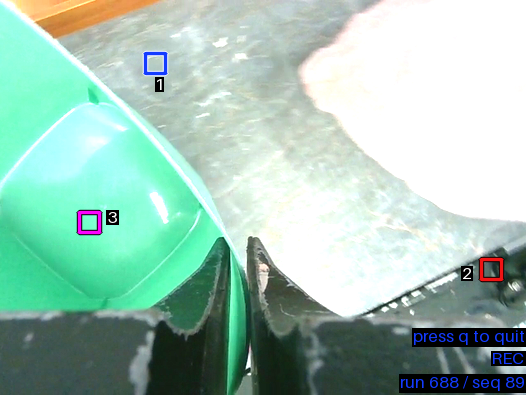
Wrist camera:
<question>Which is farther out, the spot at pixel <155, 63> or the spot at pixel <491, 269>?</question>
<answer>The spot at pixel <491, 269>.</answer>
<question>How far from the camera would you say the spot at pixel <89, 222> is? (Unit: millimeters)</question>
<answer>274 mm.</answer>
